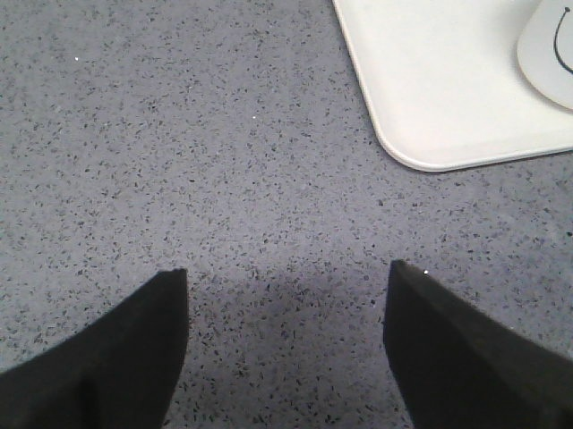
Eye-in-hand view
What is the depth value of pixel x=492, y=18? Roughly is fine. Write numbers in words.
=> Thirty-three centimetres.
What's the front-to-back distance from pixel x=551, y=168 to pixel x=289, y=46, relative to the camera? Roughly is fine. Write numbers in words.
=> Four centimetres.
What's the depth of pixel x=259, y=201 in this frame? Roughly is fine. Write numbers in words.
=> Twenty-six centimetres.
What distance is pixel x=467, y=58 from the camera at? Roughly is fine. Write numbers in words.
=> Thirty-one centimetres.
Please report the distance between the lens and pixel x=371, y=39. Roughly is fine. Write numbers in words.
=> Thirty-two centimetres.
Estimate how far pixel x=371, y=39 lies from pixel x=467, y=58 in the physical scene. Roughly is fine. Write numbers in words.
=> Seven centimetres.
